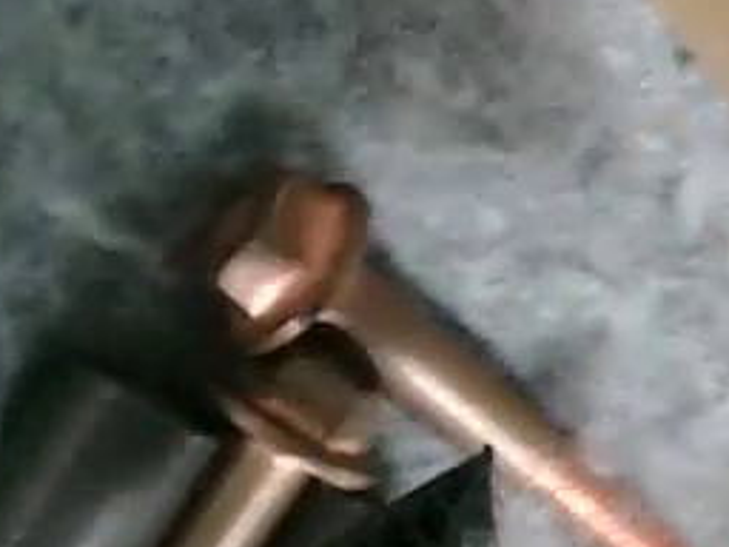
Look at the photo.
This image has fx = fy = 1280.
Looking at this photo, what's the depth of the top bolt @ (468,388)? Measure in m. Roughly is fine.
0.14
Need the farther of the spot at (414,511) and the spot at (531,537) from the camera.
spot at (531,537)
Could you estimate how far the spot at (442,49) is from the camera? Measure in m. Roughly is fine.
0.14
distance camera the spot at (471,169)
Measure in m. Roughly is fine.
0.14
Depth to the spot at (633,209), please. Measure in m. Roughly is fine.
0.15
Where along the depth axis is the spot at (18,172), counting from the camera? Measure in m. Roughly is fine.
0.13
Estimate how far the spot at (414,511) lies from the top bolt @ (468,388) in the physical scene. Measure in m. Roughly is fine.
0.02
